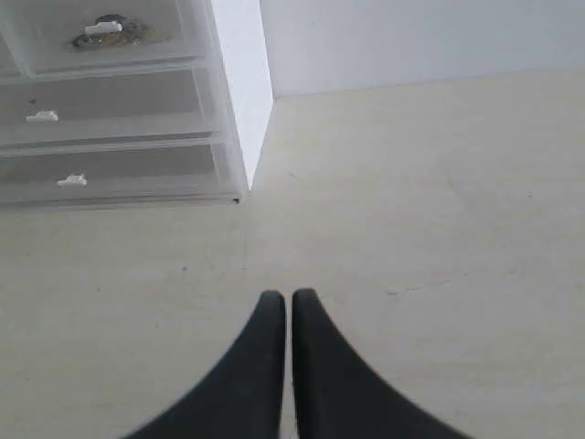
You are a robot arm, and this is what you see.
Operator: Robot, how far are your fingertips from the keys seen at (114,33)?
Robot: It measures 363 millimeters.
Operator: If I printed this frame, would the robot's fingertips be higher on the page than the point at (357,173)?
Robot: No.
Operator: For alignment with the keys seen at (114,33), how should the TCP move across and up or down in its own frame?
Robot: It's 150 millimeters to the left and 71 millimeters up.
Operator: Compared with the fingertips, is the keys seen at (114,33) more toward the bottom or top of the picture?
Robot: The keys seen at (114,33) is nearer the top of the picture than the fingertips.
